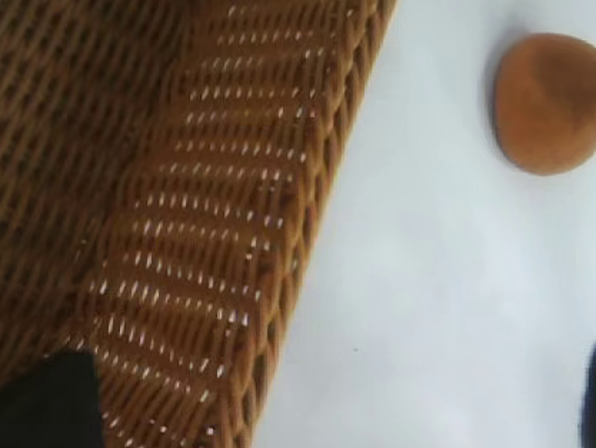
[request] Estimate how far from the lens point (140, 122) is. Reply in plain English.
[reply] 27.2 cm.
[request] Find the depth of point (429, 32). Reply in plain English.
[reply] That's 37.9 cm.
[request] Distance of point (330, 32) from camera < 34 cm?
[reply] yes
[request] So how far away from us is point (510, 26) in this picture? Reply in plain English.
[reply] Estimated at 42.3 cm.
[request] What's the range from the camera to point (47, 56)? Reply in plain English.
[reply] The camera is 25.0 cm from point (47, 56).
[request] Estimate how far from the lens point (145, 112) is. Reply in plain English.
[reply] I'd say 27.2 cm.
[request] Determine whether point (279, 276) is positioned at a distance of less than 10 cm from the camera.
[reply] no
